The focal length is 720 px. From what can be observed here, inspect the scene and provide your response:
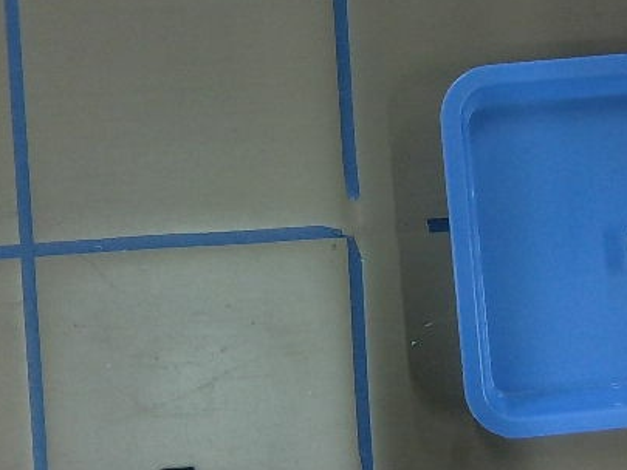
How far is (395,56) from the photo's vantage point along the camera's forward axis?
52.4 centimetres

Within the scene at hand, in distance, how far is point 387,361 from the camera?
0.53 metres

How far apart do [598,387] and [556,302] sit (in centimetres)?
7.2

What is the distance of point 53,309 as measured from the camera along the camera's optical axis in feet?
1.78

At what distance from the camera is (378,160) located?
0.53 m

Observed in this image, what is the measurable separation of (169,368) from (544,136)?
1.071 ft

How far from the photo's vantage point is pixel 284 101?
1.735 feet

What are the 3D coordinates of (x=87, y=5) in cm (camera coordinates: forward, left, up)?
(53.2, 16.5, 16.8)

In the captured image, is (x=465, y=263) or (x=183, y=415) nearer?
(x=465, y=263)

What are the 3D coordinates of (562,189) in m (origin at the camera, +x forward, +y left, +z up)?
(0.521, -0.185, 0.034)

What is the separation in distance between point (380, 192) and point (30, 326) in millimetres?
275

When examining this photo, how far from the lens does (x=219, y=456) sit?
54.3cm

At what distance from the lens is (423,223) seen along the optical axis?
52.8 centimetres

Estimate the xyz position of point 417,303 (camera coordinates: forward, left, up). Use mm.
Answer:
(531, -77, -51)

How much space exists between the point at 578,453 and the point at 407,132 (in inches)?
10.78

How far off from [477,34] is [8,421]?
0.45 meters

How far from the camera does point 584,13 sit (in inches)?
20.30

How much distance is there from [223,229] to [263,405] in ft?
0.44

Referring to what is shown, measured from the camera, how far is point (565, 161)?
0.52m
